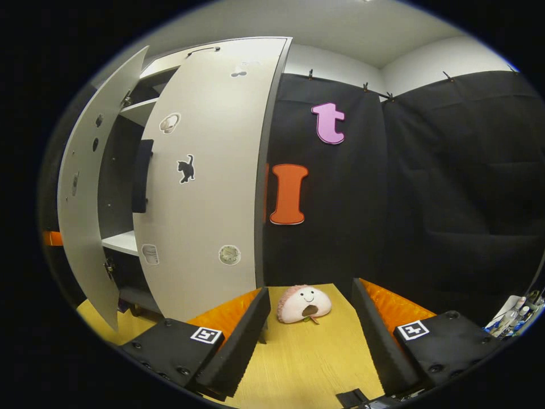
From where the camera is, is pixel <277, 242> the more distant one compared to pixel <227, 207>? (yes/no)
Yes
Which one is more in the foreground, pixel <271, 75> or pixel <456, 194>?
pixel <271, 75>
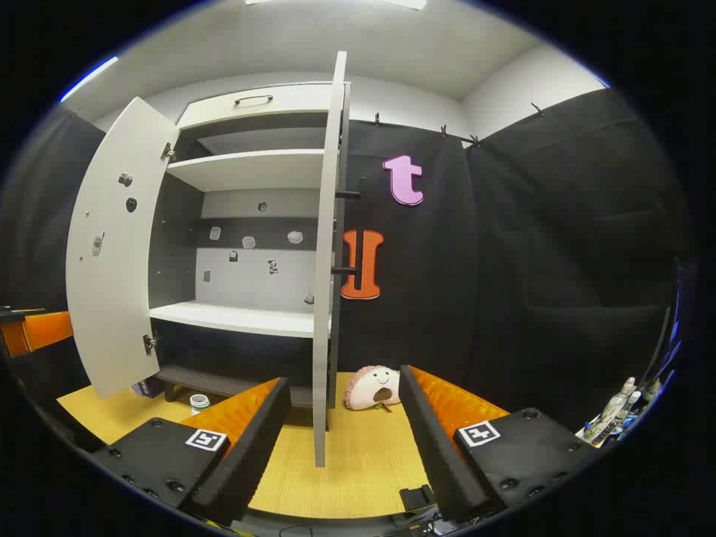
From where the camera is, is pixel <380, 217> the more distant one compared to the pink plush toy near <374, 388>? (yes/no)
Yes
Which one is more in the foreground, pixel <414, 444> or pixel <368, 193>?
pixel <414, 444>
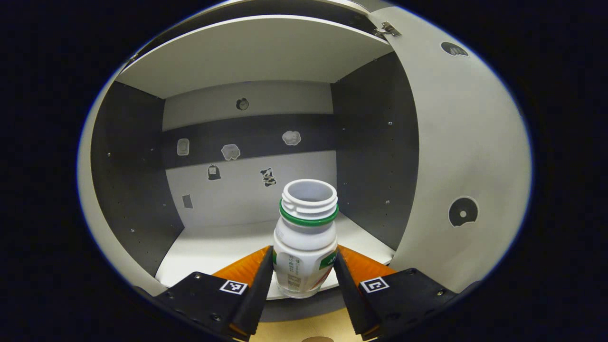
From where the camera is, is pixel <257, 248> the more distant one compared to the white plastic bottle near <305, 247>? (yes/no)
Yes
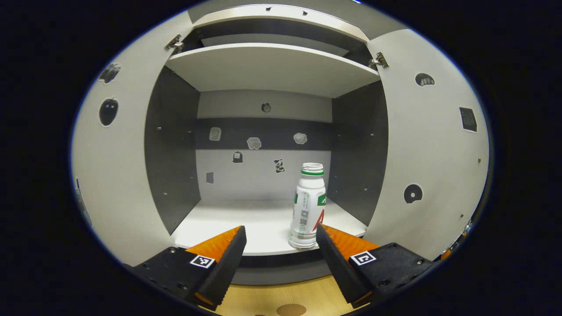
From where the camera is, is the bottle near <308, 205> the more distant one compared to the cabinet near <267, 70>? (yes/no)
No
